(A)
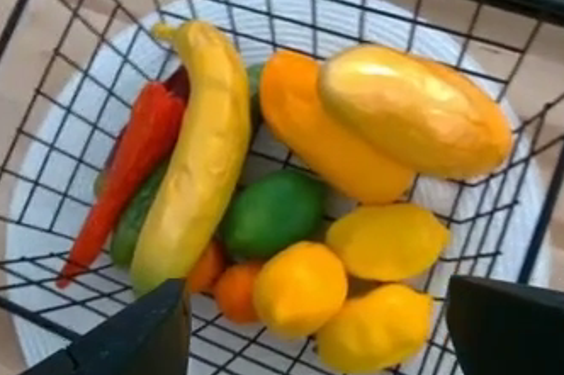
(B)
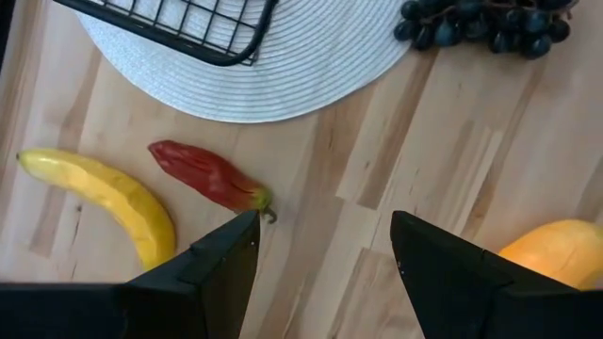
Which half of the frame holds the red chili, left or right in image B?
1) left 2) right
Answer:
1
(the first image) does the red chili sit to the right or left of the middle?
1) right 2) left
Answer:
2
